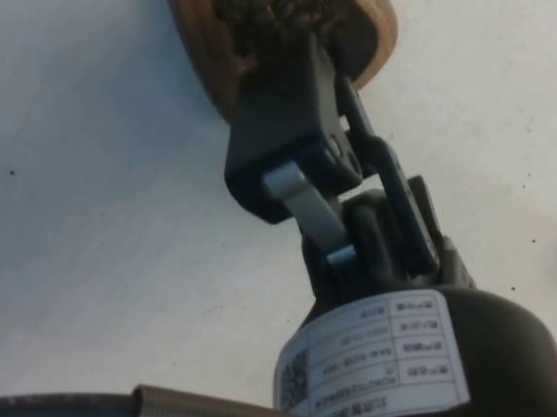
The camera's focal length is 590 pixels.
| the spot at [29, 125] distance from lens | 0.245 metres. |
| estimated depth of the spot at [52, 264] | 0.298 metres. |
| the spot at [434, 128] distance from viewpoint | 0.283 metres. |
